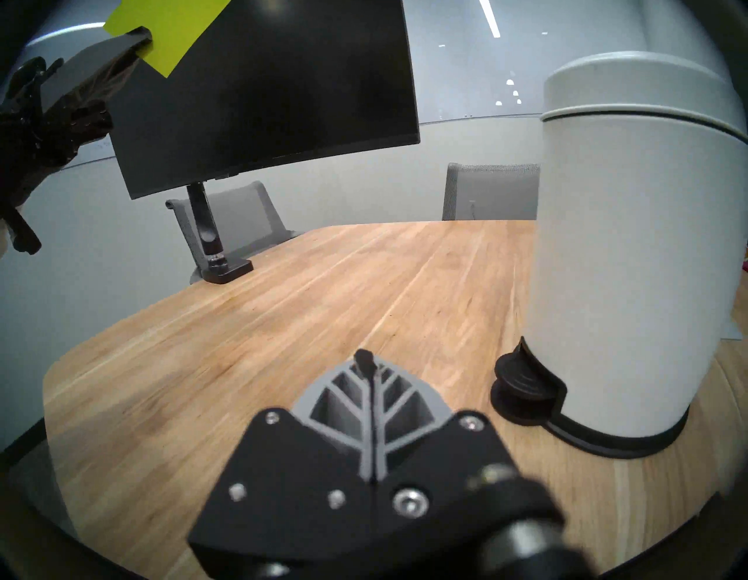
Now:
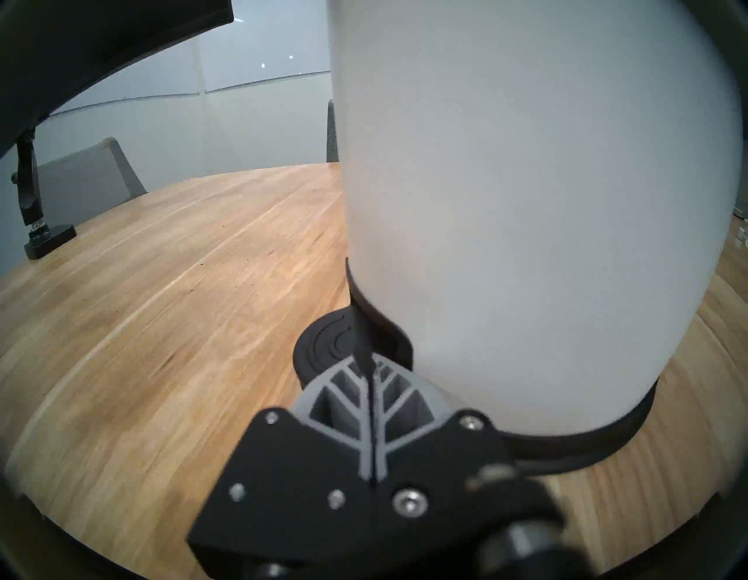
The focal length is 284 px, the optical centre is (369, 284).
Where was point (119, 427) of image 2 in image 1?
hidden
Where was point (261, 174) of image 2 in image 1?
[393, 229]
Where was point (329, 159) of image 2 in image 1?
[445, 217]
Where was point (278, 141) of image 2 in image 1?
[385, 184]
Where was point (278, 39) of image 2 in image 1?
hidden
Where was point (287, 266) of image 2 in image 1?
[456, 325]
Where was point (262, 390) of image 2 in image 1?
[471, 405]
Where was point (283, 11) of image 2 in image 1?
hidden
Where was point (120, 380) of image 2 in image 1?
hidden
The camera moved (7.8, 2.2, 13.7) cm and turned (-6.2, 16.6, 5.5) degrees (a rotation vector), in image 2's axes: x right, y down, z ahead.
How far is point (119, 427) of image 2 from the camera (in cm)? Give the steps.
Same point in image 1: hidden, so can't triangulate
Depth by eye ~ 11.6 cm
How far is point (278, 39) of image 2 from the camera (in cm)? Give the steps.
Same point in image 1: hidden, so can't triangulate
Depth by eye ~ 202.3 cm
